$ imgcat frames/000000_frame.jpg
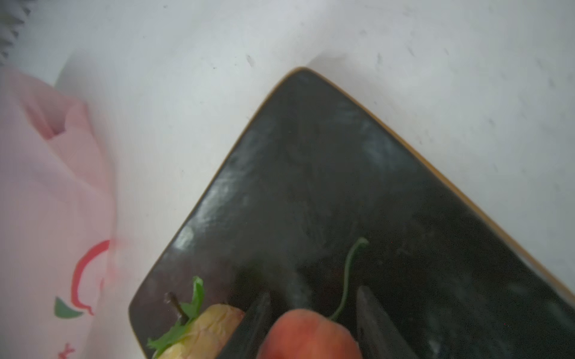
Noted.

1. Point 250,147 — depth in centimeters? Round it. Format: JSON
{"result_cm": 11}
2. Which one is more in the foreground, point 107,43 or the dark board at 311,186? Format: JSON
{"result": "dark board at 311,186"}
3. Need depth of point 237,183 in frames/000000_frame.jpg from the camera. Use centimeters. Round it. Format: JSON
{"result_cm": 12}
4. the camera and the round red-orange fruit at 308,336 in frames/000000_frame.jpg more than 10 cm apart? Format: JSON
{"result": false}
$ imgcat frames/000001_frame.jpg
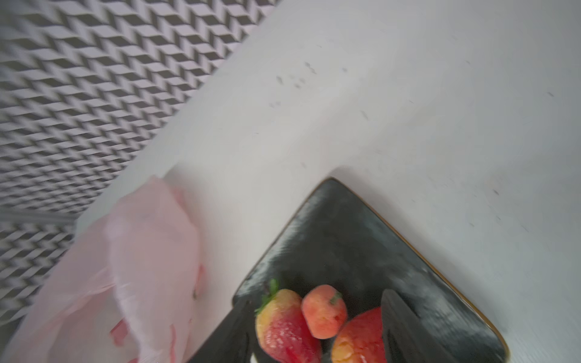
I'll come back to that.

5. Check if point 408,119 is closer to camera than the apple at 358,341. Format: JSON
{"result": false}
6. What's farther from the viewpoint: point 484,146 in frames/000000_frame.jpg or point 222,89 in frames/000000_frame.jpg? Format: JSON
{"result": "point 222,89 in frames/000000_frame.jpg"}
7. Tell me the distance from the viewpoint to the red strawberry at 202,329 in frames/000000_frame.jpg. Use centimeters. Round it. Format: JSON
{"result_cm": 9}
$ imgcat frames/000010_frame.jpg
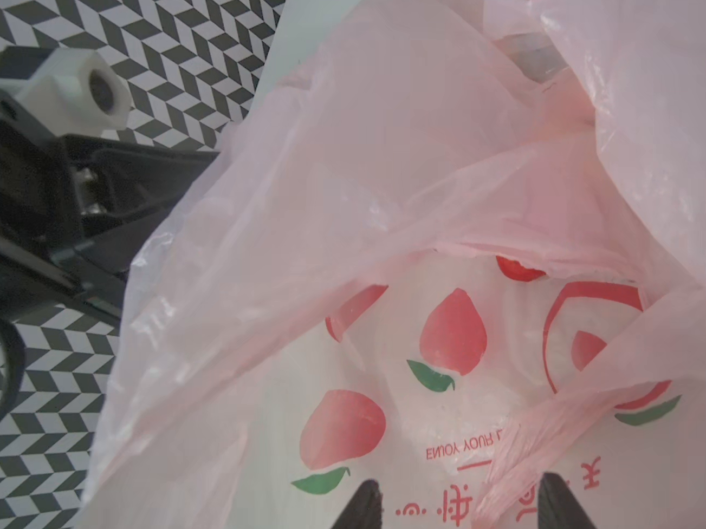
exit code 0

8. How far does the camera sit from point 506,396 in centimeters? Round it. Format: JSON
{"result_cm": 17}
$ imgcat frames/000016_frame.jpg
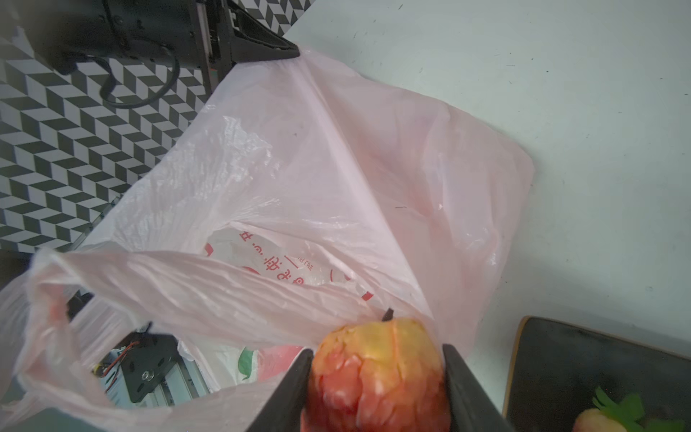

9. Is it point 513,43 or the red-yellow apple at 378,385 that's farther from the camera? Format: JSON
{"result": "point 513,43"}
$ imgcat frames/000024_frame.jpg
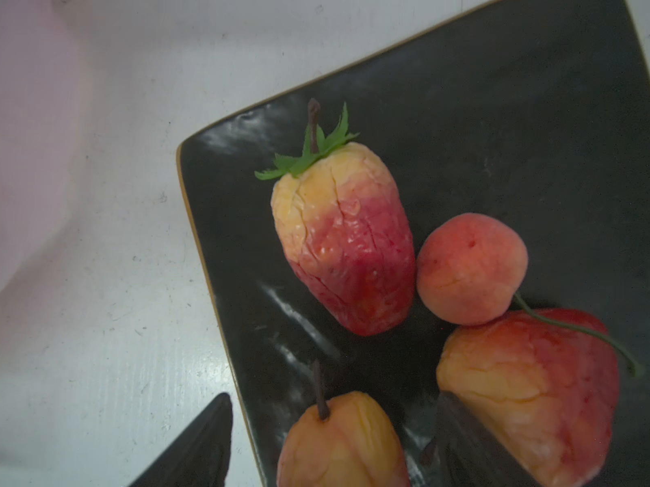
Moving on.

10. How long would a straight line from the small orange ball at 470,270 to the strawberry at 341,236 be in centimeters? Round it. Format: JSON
{"result_cm": 5}
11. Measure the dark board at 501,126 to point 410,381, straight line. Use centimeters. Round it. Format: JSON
{"result_cm": 12}
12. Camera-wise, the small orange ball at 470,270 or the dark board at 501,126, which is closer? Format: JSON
{"result": "small orange ball"}
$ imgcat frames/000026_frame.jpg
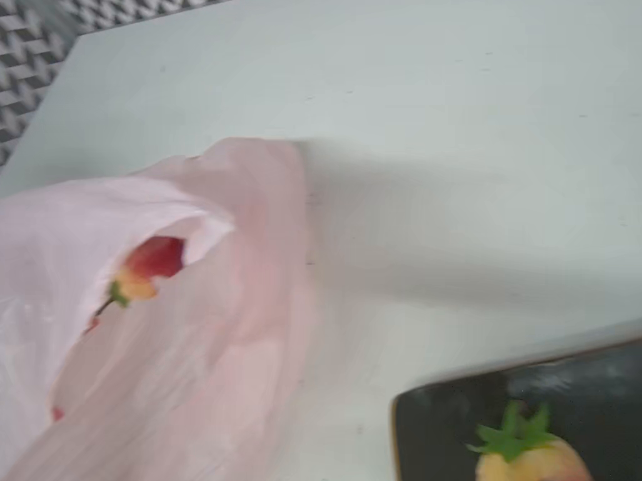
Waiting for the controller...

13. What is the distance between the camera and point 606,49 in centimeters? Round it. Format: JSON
{"result_cm": 31}
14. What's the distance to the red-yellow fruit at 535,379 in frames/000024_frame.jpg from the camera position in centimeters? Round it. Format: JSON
{"result_cm": 9}
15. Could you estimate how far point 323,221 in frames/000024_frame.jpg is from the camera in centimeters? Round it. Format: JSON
{"result_cm": 10}
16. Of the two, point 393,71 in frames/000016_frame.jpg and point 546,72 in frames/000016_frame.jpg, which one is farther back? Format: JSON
{"result": "point 393,71 in frames/000016_frame.jpg"}
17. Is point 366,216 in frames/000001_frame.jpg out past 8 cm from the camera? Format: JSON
{"result": true}
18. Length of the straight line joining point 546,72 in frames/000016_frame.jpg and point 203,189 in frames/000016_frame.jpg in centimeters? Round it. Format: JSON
{"result_cm": 38}
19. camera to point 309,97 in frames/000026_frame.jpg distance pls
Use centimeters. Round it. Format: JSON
{"result_cm": 41}
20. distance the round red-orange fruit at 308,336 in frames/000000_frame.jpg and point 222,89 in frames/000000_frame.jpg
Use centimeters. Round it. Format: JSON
{"result_cm": 14}
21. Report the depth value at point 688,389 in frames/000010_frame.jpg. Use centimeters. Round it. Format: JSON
{"result_cm": 12}
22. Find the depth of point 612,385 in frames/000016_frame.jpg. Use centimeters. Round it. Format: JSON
{"result_cm": 17}
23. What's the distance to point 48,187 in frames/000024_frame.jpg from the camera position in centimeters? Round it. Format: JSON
{"result_cm": 15}
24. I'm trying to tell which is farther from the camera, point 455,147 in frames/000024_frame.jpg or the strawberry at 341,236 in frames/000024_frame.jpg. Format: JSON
{"result": "point 455,147 in frames/000024_frame.jpg"}
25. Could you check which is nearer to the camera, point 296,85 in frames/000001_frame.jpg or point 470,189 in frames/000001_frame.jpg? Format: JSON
{"result": "point 470,189 in frames/000001_frame.jpg"}
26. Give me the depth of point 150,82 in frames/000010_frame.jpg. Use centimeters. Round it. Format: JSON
{"result_cm": 56}
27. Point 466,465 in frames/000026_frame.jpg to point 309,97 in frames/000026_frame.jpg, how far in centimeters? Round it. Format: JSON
{"result_cm": 32}
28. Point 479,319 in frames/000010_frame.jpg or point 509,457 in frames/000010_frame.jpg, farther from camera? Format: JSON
{"result": "point 479,319 in frames/000010_frame.jpg"}
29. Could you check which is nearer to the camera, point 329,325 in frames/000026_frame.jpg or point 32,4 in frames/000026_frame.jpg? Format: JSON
{"result": "point 329,325 in frames/000026_frame.jpg"}
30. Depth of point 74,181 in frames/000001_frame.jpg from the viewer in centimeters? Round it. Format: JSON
{"result_cm": 57}
